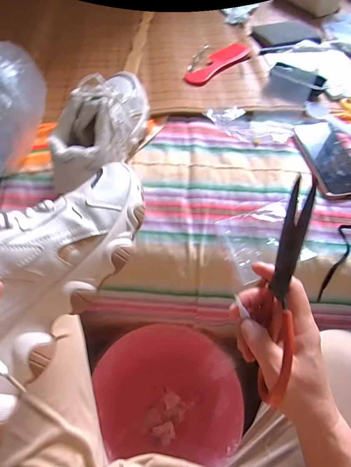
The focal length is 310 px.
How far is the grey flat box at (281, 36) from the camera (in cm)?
75.3
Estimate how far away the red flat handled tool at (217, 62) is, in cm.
69.5
